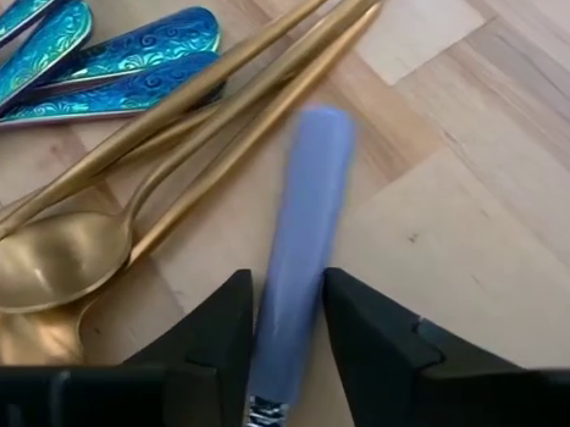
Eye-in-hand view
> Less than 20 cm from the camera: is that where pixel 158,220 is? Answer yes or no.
yes
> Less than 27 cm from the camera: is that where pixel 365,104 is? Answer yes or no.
yes
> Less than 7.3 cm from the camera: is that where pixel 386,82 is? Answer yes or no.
no
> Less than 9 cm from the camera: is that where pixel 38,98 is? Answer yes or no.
no
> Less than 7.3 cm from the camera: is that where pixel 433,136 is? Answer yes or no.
no
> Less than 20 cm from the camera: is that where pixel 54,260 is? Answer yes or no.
yes
